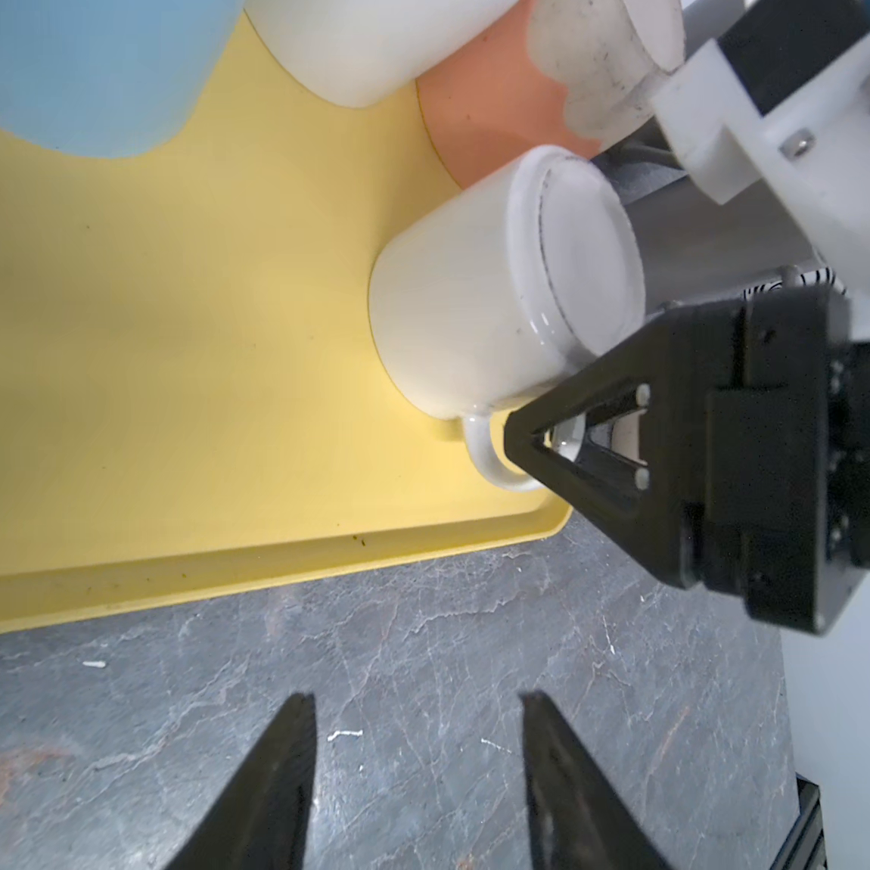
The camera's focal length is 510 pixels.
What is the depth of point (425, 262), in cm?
19.2
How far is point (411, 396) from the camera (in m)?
0.220
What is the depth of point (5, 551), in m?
0.129
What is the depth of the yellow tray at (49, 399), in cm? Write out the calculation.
Real size ≈ 12.2 cm
Opposite edges: (61, 154), (135, 608)
Apparent size = sqrt((135 - 61)^2 + (608 - 154)^2) = 460 px
Depth = focal length * real size / apparent size = 510 * 12.2 / 460 = 13.5 cm
